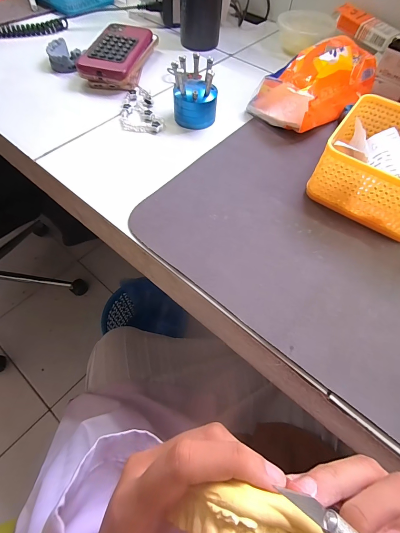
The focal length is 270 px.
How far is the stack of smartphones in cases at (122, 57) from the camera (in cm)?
44.0
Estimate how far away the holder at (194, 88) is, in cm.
36.3
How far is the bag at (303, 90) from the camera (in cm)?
38.4
